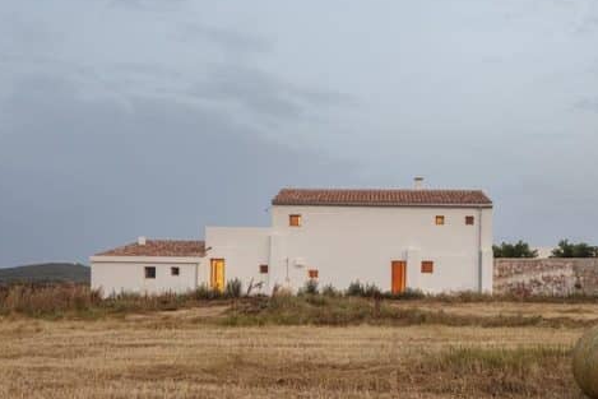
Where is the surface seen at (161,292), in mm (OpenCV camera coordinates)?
(-5959, 4023, 40006)

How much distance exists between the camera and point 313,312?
83.3 feet

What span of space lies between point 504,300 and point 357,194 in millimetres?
9167

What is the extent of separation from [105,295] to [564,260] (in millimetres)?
20713

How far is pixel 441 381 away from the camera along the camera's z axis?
13.0 metres

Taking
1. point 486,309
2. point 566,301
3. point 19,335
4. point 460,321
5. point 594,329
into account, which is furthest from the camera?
point 566,301

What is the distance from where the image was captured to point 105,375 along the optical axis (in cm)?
1371

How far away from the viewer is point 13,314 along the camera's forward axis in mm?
26764

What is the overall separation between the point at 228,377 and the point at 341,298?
1772 centimetres

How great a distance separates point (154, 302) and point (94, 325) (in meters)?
7.78

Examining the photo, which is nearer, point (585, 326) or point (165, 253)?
point (585, 326)

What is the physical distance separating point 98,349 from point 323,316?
345 inches

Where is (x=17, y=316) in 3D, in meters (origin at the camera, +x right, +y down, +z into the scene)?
(-8.08, 3.36, 26.46)

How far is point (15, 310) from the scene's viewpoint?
90.5 feet

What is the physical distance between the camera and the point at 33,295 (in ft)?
97.3

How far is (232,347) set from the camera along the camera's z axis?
17471mm

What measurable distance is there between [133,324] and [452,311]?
10317mm

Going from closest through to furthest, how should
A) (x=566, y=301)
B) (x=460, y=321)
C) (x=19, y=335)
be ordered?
(x=19, y=335)
(x=460, y=321)
(x=566, y=301)

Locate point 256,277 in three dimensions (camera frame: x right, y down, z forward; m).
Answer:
(-1.93, 3.55, 42.29)

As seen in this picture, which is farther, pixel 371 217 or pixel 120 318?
pixel 371 217

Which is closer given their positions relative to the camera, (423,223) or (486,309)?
(486,309)

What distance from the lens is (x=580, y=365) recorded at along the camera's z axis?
11.8 meters

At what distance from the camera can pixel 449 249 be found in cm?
4170
